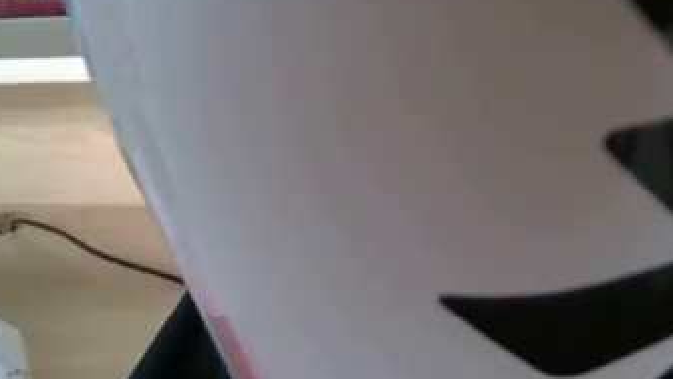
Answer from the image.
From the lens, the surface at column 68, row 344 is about 18.1in away.
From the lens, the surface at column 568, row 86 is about 1.6in away.
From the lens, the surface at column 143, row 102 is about 1.9in away.
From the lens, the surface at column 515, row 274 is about 1.9in away.
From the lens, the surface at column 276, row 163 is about 1.8in away.
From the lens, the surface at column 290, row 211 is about 1.9in away.
